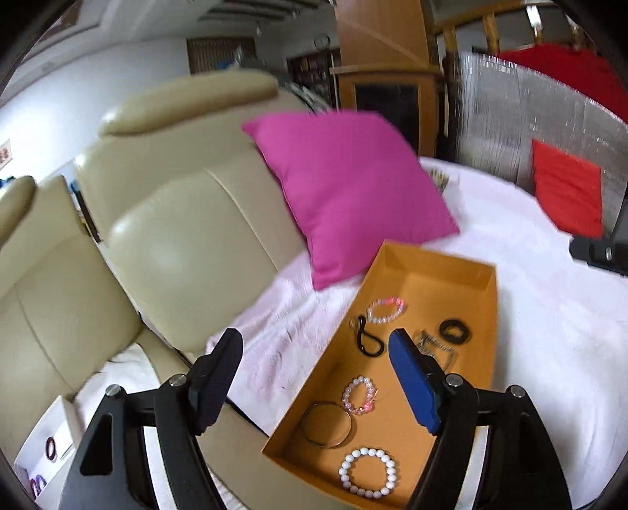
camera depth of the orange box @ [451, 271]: 0.36 m
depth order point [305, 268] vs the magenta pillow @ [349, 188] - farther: point [305, 268]
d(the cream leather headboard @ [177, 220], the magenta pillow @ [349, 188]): 0.30 m
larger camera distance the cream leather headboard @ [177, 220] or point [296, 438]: the cream leather headboard @ [177, 220]
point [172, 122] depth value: 0.39 m
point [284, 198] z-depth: 0.46 m
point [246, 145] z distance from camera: 0.48 m
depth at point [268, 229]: 0.43 m
